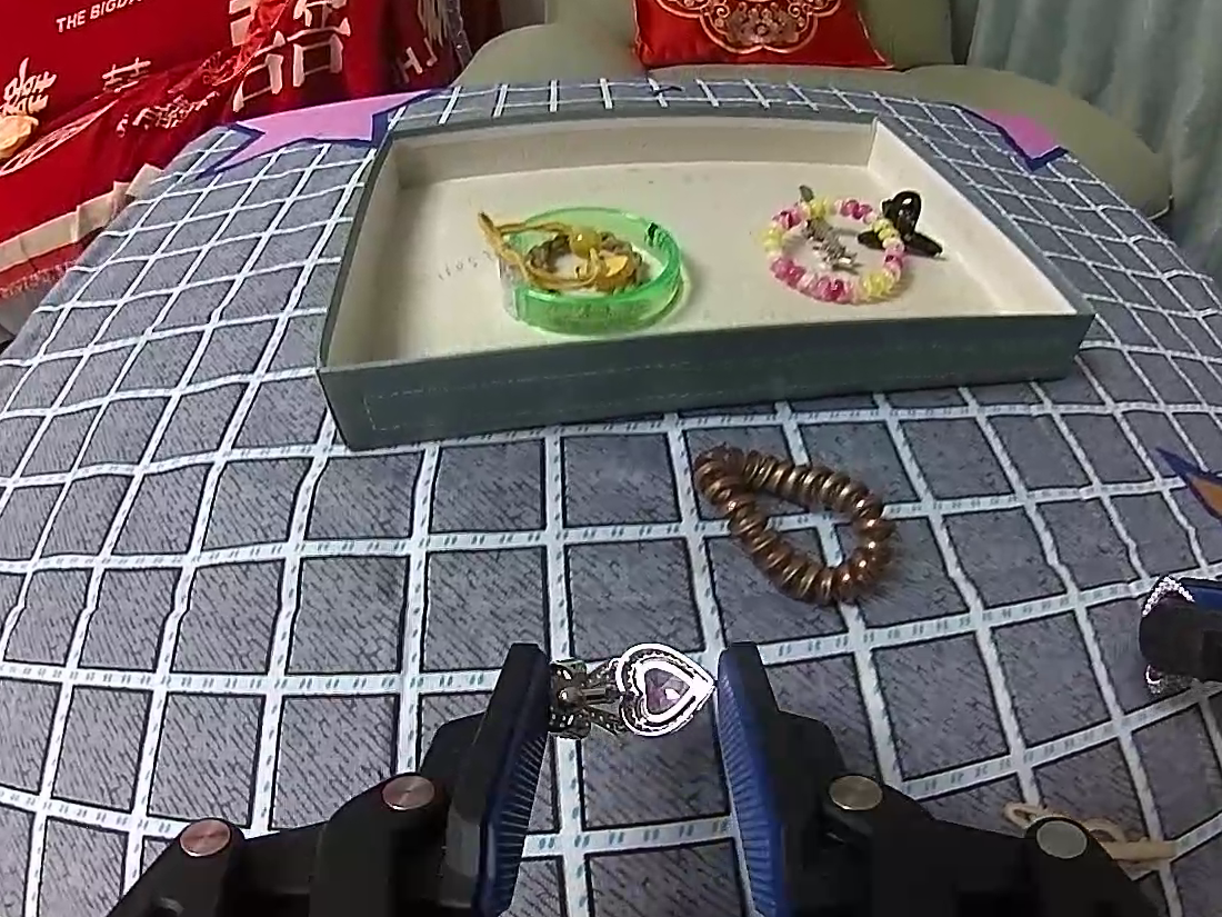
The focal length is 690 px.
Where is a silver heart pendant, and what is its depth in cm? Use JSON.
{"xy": [660, 687], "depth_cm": 13.0}
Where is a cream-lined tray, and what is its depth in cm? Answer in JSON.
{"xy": [660, 170], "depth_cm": 35.5}
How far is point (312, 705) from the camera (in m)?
0.159
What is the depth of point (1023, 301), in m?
0.272
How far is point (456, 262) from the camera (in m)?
0.285
